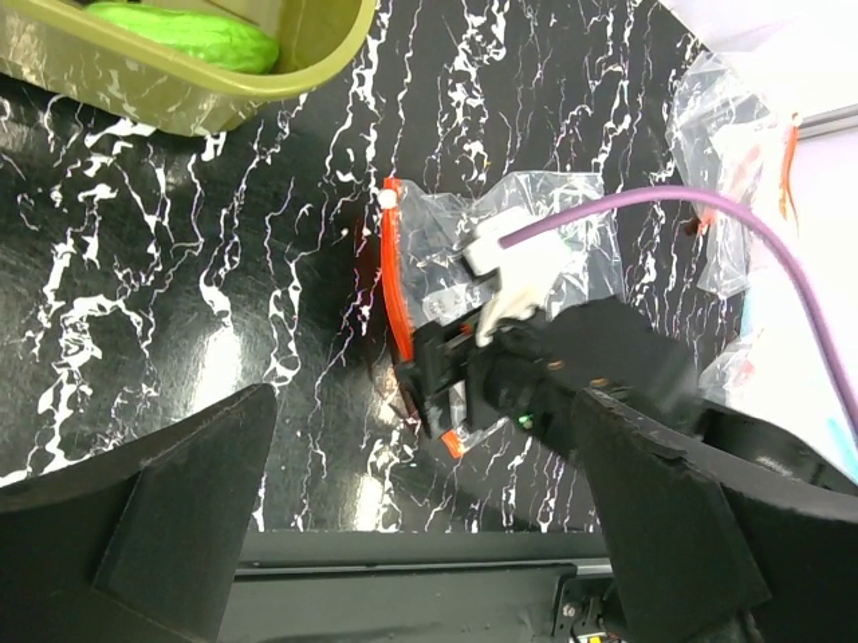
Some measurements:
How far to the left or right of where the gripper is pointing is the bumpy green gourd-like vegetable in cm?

13.2 cm to the left

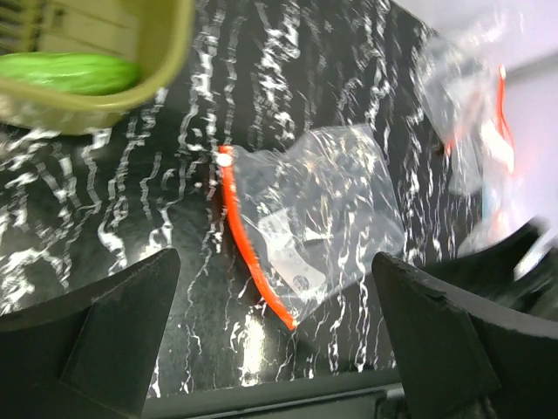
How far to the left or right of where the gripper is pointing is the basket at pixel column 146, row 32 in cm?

15.3 cm to the left

